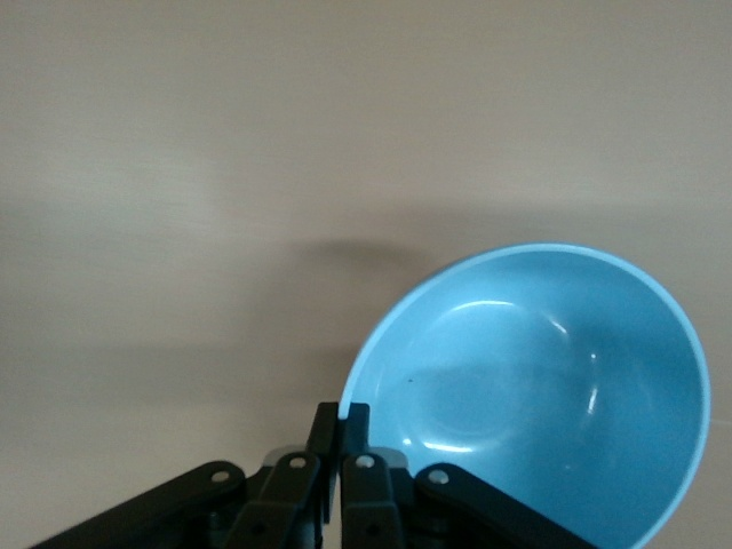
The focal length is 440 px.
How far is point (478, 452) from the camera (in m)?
0.187
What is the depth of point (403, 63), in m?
0.218
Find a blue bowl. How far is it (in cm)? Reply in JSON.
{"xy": [540, 366], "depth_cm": 18.4}
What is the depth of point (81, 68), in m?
0.207
